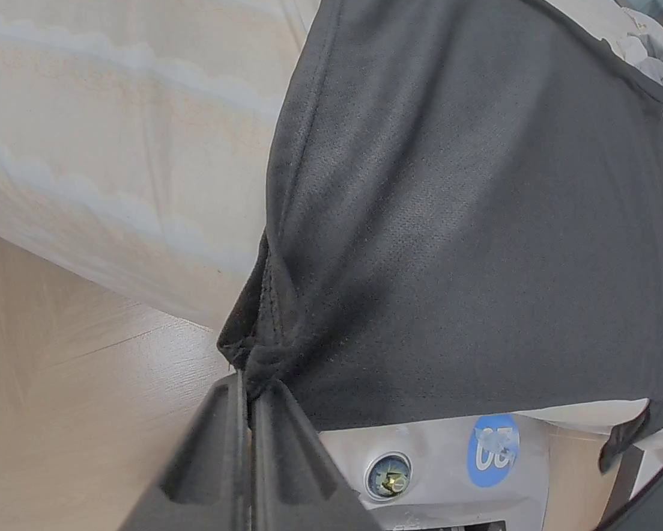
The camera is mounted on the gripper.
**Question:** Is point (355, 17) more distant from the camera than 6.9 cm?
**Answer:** Yes

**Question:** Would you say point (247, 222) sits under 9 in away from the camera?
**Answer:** Yes

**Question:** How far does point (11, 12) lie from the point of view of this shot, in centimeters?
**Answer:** It's roughly 9 cm from the lens.

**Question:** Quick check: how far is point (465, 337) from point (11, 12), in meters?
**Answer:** That's roughly 0.33 m.

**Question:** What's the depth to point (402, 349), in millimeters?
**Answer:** About 156 mm.

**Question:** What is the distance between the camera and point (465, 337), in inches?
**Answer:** The depth is 7 in.

